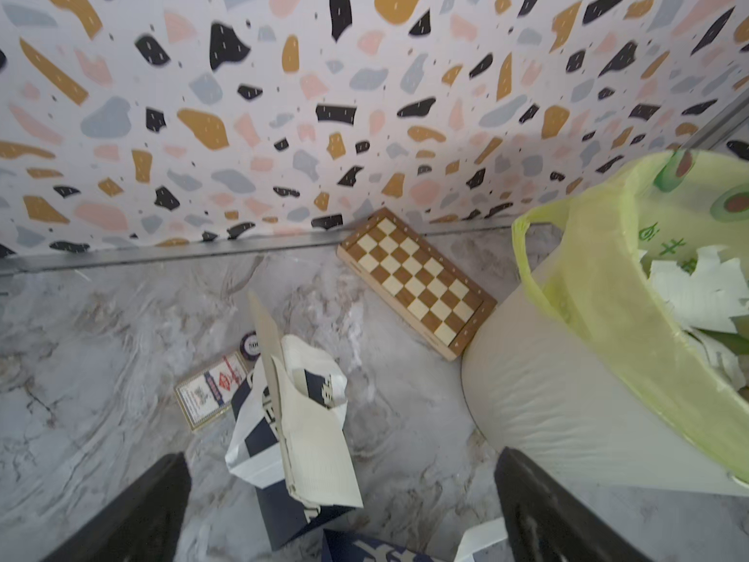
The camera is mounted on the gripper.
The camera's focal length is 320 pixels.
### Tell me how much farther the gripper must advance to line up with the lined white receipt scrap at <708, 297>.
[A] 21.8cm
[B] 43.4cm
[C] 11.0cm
[A]

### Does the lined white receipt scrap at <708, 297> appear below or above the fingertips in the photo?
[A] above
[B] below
[A]

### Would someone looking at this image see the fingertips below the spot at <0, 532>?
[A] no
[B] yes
[A]

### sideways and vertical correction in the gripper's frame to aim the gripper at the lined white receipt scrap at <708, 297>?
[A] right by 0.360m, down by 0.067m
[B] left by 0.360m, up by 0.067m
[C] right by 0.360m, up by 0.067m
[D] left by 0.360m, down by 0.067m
[A]

